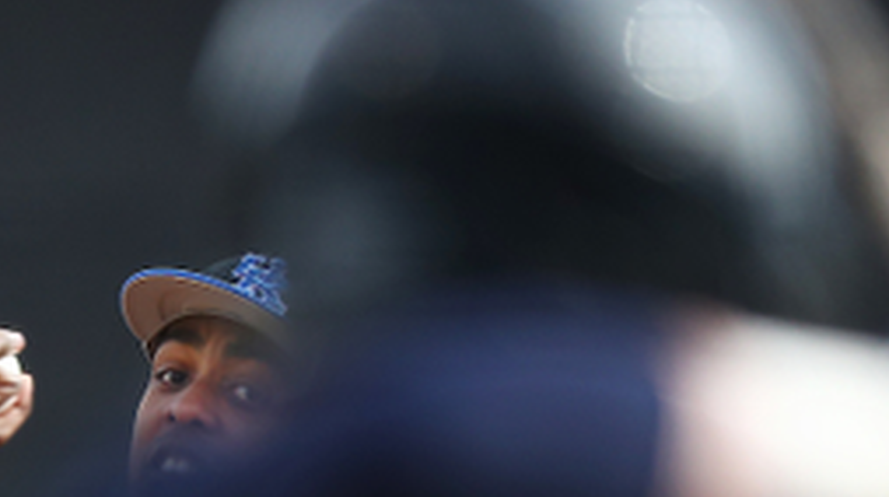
the pitcher's cap depth estimate (inches): 83.5
camera range to the batting helmet (inches): 46.6
measured depth of the surface at (645, 71) (inches): 47.0
measured depth of the surface at (271, 155) (inches): 48.2
camera range to the surface at (775, 484) (inches): 42.5
dist the batting helmet at (523, 103) to the surface at (775, 484) (inches): 8.5
the surface at (771, 467) depth value (inches): 42.7
